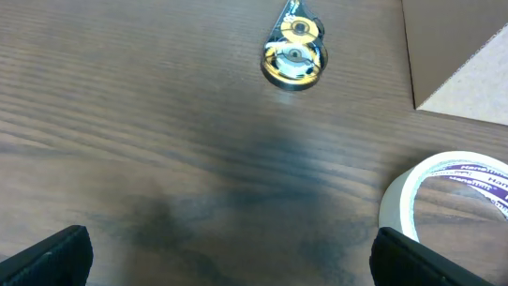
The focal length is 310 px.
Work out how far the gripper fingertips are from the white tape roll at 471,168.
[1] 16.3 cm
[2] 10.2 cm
1
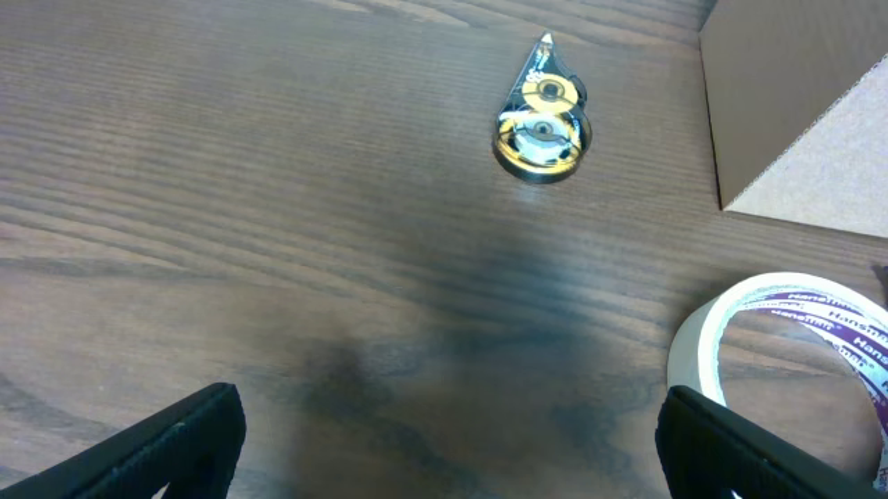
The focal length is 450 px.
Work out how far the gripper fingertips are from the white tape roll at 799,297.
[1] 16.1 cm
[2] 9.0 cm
1
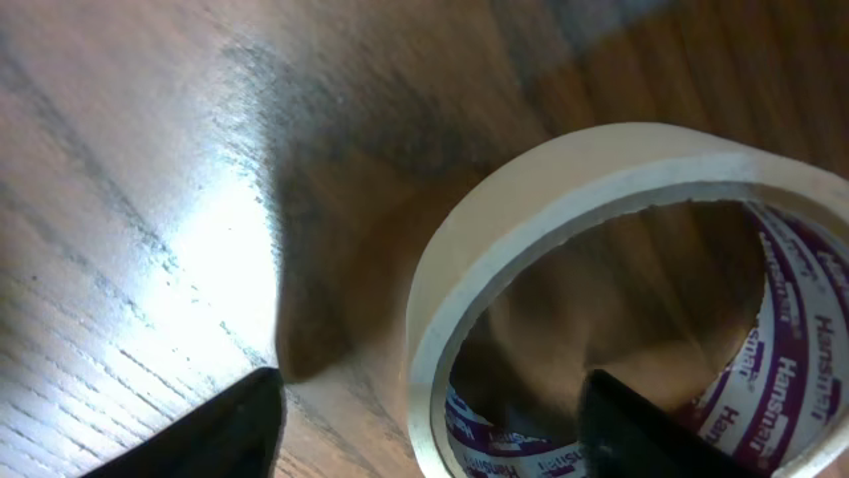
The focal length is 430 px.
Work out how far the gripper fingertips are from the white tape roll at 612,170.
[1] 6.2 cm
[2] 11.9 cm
1
